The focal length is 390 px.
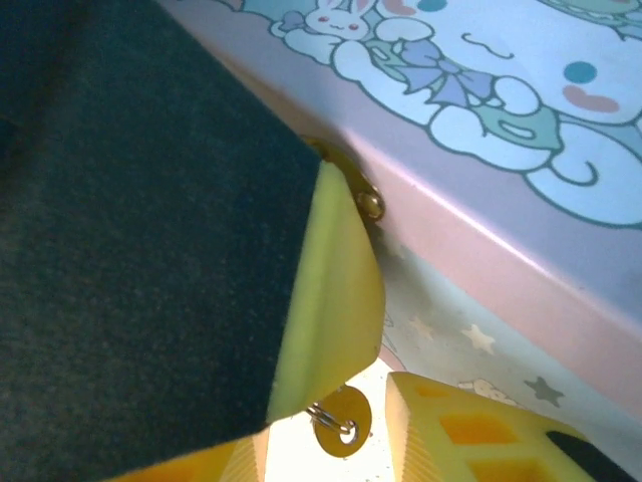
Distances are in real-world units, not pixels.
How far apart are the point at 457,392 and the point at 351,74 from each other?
65 millimetres

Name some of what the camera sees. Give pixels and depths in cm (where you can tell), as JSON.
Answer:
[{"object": "tin", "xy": [483, 90], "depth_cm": 6.8}, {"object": "small brass fitting", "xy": [370, 204], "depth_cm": 7.4}, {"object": "key", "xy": [338, 426]}]

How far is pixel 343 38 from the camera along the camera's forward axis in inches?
3.07

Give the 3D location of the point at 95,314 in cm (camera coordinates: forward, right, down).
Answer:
(3.9, -2.3, 0.7)

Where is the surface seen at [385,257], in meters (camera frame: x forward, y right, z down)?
(0.085, 0.014, 0.003)

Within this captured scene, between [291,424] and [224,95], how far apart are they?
171 mm

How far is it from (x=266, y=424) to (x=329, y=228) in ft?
0.086

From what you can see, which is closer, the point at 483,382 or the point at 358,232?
the point at 358,232

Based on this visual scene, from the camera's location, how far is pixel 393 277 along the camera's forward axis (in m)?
0.089

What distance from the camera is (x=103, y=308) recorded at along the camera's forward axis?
0.040 meters

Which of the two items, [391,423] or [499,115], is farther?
[391,423]

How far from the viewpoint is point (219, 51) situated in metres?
0.080

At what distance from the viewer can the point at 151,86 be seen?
4.5cm

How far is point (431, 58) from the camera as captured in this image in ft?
0.239

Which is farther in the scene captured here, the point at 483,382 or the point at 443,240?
the point at 483,382

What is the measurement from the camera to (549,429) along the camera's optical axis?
64 mm

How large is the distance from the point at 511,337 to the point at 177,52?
0.070m

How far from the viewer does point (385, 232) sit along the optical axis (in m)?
0.078
